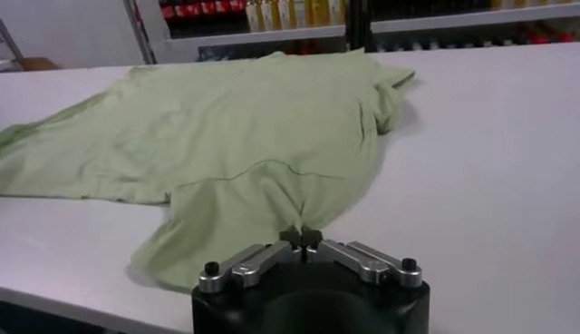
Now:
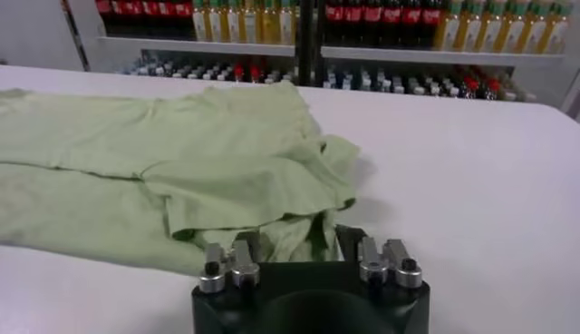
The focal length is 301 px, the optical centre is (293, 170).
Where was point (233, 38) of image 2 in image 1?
[284, 25]
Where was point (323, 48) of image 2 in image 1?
[372, 24]
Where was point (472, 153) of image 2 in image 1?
[539, 94]
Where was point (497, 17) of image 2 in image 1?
out of view
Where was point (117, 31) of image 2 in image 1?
[180, 33]
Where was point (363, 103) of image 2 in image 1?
[423, 63]
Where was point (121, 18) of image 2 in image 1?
[183, 20]
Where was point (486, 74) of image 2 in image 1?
[556, 30]
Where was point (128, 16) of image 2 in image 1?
[188, 18]
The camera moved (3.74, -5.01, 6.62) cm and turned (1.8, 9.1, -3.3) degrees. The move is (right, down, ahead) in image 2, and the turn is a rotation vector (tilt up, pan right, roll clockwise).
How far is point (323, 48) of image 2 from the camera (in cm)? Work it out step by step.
Match in image 1: (372, 24)
Lens distortion: small
With the camera's turn undone = (372, 24) rotated by (-1.8, -9.1, 3.3) degrees = (329, 43)
Disparity in x = 329 − 323 = 6 px, too small to triangulate
Depth by eye ≈ 116.9 cm
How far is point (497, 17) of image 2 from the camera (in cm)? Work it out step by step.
Match in image 1: out of view, so can't triangulate
Depth by eye ≈ 107.3 cm
